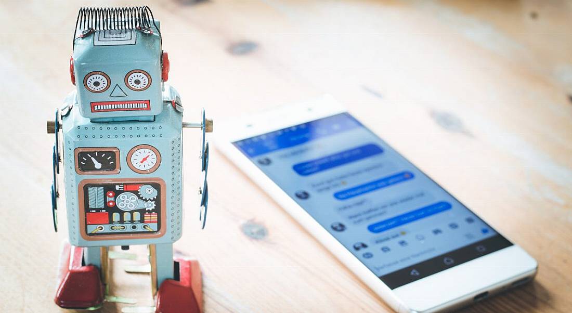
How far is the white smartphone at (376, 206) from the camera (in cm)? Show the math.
Edge pixels: (247, 116), (480, 300)
Real span parallel to the image plane ~ 12.9 cm
Span in the image = sqrt((480 - 247)**2 + (300 - 116)**2) = 297 px
Focal length ~ 1190 px
Depth = focal length * real span / span in the image = 1190 * 12.9 / 297 = 51.7 cm
